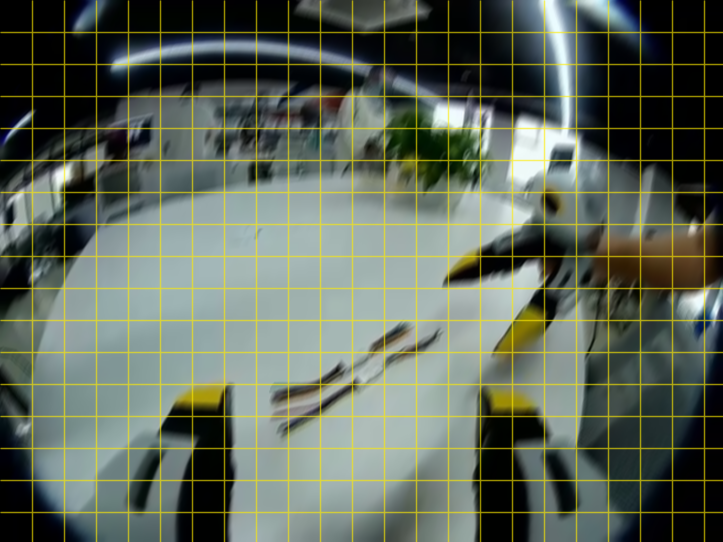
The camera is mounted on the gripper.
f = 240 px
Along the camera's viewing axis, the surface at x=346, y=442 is 14.8 centimeters out.
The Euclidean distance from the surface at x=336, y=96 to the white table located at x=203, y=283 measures 637.8 centimeters.
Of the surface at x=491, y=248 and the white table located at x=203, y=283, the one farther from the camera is the white table located at x=203, y=283.
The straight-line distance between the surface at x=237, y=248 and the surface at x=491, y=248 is 39.4 centimeters.
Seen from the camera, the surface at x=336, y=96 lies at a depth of 466.9 centimeters.
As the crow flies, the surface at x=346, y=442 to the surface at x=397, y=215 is 58.3 centimeters.
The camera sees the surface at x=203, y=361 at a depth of 18.7 centimeters.
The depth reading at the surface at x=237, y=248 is 38.5 centimeters.
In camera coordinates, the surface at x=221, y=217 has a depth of 52.4 centimeters.
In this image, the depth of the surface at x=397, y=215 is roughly 63.5 centimeters.
